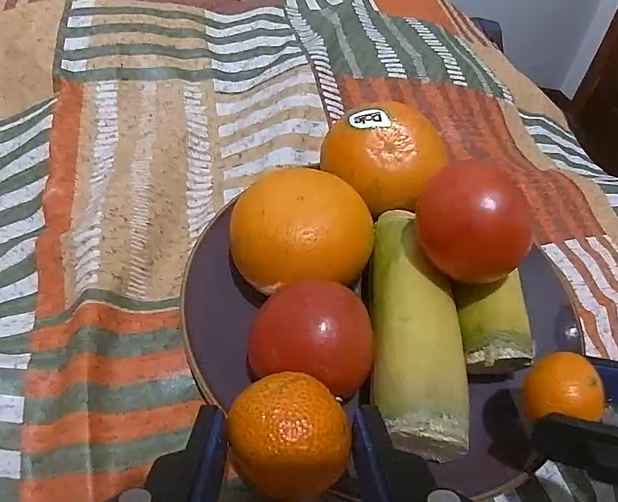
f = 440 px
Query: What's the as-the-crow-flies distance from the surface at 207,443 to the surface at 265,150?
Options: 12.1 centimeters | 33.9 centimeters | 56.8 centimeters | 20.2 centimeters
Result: 20.2 centimeters
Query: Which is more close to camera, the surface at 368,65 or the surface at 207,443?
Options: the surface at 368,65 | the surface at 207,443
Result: the surface at 207,443
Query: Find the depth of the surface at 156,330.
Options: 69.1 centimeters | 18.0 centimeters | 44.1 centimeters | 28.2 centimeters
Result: 18.0 centimeters
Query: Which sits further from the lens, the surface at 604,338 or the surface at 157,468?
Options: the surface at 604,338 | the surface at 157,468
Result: the surface at 604,338
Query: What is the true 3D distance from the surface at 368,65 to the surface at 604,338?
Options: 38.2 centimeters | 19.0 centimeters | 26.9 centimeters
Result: 26.9 centimeters
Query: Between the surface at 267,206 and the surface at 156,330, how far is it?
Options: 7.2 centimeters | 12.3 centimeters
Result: 7.2 centimeters
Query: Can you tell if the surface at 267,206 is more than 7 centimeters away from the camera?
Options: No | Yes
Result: Yes
